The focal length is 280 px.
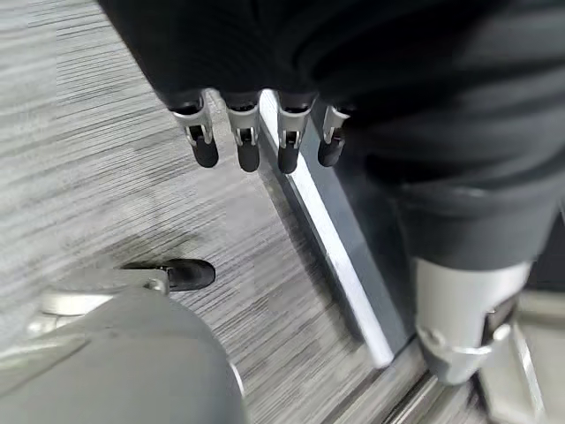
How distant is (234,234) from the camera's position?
665 millimetres

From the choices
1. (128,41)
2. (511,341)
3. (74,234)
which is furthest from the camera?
(511,341)

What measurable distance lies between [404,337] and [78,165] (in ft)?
2.651

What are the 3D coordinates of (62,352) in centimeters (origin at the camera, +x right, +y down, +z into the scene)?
(-13.8, 7.6, 16.7)

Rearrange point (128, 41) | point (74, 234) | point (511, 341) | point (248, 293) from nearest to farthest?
point (128, 41) < point (74, 234) < point (248, 293) < point (511, 341)

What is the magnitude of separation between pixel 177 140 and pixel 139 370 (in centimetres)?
57.6

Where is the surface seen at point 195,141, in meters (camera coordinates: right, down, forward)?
(-0.050, -0.046, 0.149)

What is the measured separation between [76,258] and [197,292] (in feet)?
0.776

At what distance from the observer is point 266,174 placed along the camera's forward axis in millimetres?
717

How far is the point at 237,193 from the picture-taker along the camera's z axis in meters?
0.680

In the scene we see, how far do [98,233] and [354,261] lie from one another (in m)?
0.532

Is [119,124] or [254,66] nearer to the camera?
[254,66]

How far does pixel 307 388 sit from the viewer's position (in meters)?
0.729

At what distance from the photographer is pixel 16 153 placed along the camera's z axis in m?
0.510

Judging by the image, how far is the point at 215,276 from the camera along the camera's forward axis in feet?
2.095

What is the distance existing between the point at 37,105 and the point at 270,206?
505 millimetres

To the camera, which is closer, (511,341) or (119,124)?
(119,124)

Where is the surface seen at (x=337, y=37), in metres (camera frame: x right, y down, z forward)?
(0.008, -0.033, 0.049)

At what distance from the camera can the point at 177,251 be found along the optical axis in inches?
23.92

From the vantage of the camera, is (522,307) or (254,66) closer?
(254,66)

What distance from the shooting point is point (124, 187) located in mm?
577

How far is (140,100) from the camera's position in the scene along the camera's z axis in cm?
60.2

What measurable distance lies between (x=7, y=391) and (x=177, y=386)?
3.10 inches
